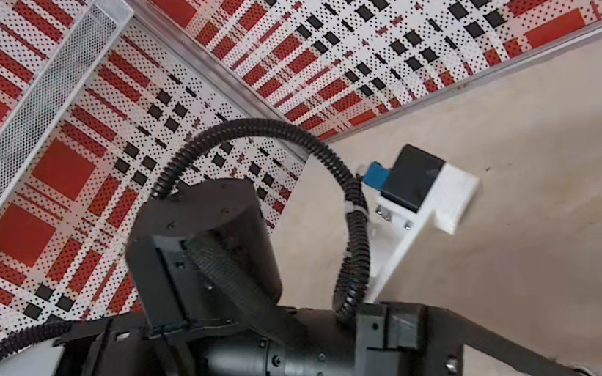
(1) From this vantage point, how far off is point (598,83) (centimetres)? A rough figure will do. Just the number.
Solution: 47
(2) distance from camera to point (21,181) (centimetres)? A rough figure will do. Just the number.
Solution: 78
(3) Which of point (177,52) and point (274,11) is the camera farther from?
Solution: point (177,52)
(4) Estimate the distance from the camera to point (281,312). Report lengths in centimetres. A rough figure will do. Just the number.
Solution: 25
(5) distance from camera to point (381,25) (centimetres)? A rough figure will do. Just the number.
Solution: 71
(6) From the viewpoint of this shot, is point (506,114) under 110 cm away? (yes/no)
Solution: yes
(7) Point (598,83) to point (506,114), how far (centimetres)? A rough figure will do. Just the number.
Solution: 10
